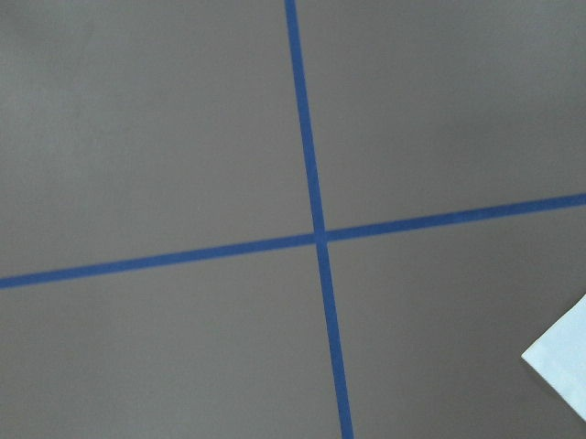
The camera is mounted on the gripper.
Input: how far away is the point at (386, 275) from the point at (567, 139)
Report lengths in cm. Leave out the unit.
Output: 19.3
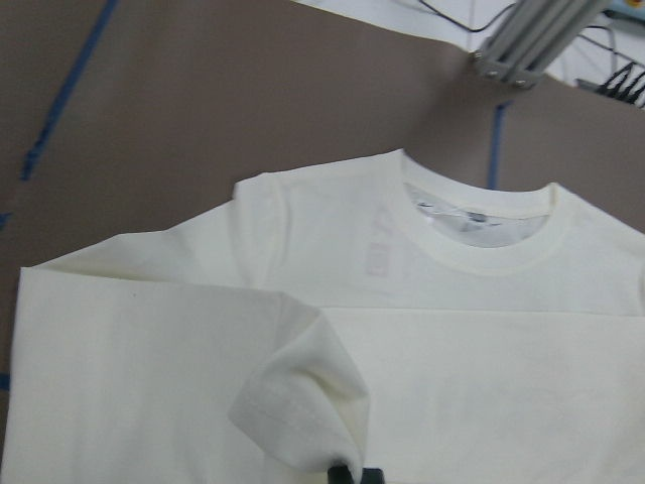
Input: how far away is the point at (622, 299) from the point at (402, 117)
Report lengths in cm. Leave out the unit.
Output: 26.8
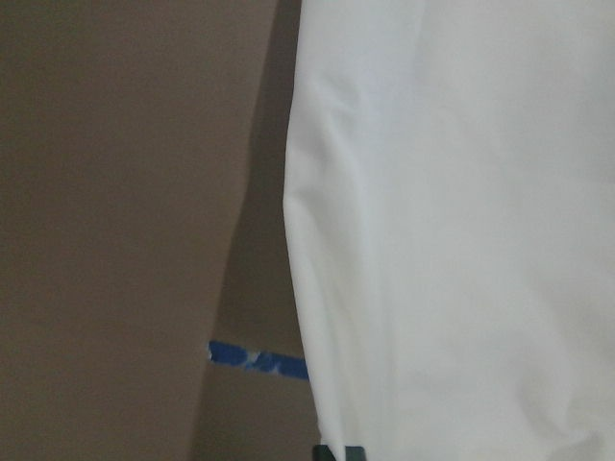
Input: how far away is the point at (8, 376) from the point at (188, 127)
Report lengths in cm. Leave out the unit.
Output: 14.5
